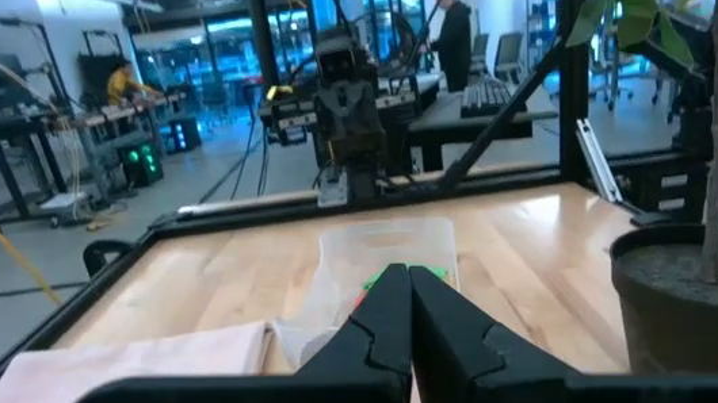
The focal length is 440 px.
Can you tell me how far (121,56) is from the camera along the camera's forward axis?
14.729 feet

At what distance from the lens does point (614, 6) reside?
0.22 meters

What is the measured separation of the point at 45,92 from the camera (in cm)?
366.3

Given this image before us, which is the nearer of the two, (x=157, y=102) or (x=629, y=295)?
(x=629, y=295)

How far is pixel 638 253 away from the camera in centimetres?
31.9

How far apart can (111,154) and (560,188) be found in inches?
161.25

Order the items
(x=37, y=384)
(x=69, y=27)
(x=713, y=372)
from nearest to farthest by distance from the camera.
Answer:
(x=713, y=372) < (x=37, y=384) < (x=69, y=27)

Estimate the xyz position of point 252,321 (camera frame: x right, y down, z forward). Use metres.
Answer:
(-0.112, 0.128, 0.465)

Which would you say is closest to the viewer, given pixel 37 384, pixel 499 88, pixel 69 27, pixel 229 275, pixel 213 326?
pixel 37 384

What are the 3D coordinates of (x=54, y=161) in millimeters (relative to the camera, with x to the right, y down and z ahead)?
(-2494, -325, 3655)

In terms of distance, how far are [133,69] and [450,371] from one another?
521.6 centimetres

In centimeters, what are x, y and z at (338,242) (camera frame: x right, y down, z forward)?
(-2.2, 4.4, 46.5)

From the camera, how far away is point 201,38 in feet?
15.39

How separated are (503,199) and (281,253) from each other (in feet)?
1.18

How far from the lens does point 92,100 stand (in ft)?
12.98

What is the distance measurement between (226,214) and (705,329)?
2.246ft

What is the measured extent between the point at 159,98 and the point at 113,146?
955 mm

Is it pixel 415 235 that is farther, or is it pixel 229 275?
pixel 229 275

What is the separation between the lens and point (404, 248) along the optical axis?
0.46 metres

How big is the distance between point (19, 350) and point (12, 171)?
412.1 cm

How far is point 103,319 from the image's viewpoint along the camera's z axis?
51.5 centimetres

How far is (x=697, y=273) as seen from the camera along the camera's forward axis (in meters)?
0.28

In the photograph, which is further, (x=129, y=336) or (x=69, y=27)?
(x=69, y=27)
